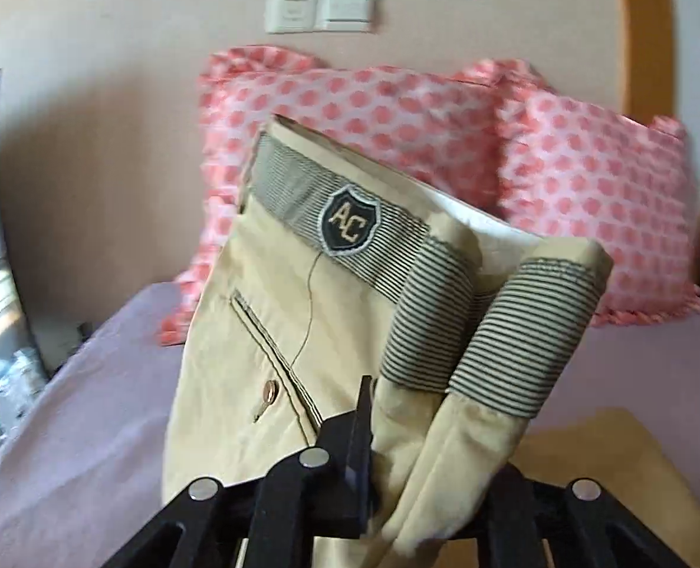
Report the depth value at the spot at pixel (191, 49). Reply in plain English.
Somewhere near 50.0 cm.
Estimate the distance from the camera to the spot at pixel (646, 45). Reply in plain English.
The depth is 44.8 cm.
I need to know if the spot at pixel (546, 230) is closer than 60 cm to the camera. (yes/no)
Yes
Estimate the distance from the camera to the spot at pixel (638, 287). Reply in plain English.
44.3 cm or so.
